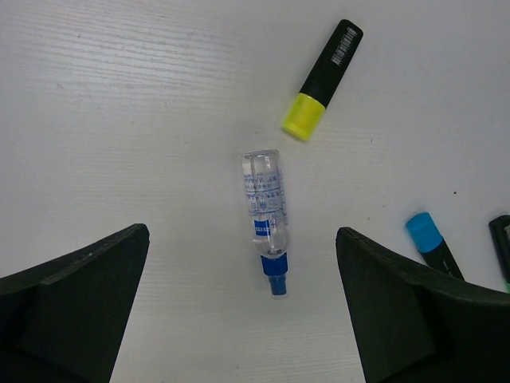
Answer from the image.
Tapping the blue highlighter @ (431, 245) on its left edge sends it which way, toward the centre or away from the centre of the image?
away from the centre
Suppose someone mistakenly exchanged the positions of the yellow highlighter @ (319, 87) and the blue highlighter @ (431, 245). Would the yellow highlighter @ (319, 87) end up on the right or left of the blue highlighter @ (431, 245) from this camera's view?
right
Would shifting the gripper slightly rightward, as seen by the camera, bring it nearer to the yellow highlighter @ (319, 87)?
yes
